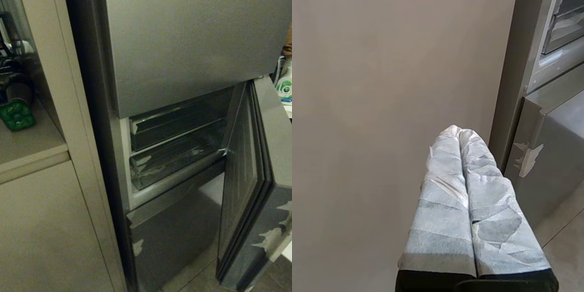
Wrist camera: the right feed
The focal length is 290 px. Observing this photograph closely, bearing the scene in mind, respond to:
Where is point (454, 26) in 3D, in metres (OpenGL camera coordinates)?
(0.023, 0.162, -0.407)

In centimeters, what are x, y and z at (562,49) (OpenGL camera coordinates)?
(25.5, 19.6, -60.3)

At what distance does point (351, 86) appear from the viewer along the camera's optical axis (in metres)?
0.348

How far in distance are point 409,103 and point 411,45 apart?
0.276 feet

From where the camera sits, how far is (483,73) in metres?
0.511

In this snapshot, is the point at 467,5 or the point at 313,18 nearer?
the point at 313,18

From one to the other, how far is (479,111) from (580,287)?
805mm

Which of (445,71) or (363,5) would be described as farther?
(445,71)

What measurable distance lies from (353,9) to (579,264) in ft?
3.627

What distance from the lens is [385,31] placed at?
0.341 metres

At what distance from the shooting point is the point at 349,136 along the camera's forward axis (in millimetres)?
384

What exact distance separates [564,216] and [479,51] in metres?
0.930

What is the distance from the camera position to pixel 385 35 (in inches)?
13.56

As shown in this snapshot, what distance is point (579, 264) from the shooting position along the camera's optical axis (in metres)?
1.043

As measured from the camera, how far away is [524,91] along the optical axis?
56.8 cm

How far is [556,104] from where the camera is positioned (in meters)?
0.554

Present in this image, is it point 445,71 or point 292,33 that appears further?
point 445,71

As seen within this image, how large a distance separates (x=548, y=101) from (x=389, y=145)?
314 millimetres

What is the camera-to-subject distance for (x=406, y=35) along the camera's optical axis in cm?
36.2

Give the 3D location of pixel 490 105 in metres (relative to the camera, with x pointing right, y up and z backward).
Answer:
(0.104, 0.079, -0.581)

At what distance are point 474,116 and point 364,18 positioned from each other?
29.9 centimetres
